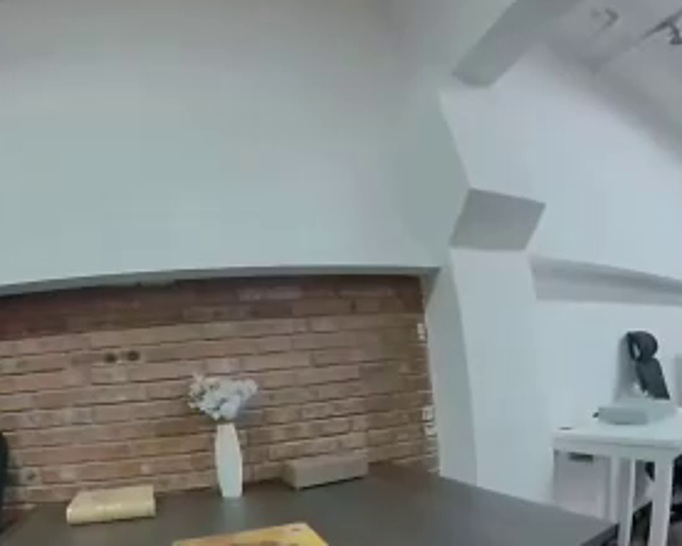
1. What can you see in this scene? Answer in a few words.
Tables, vase, flowers, book, box, chair, walls
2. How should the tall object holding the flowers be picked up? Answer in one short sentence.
Grip it gently around the middle and keep it upright so it doesn't tip over.
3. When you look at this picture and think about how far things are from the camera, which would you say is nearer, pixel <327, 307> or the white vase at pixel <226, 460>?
the white vase at pixel <226, 460>
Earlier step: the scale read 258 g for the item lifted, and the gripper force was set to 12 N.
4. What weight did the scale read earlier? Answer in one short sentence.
The scale read 258 g.
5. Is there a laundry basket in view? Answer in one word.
No
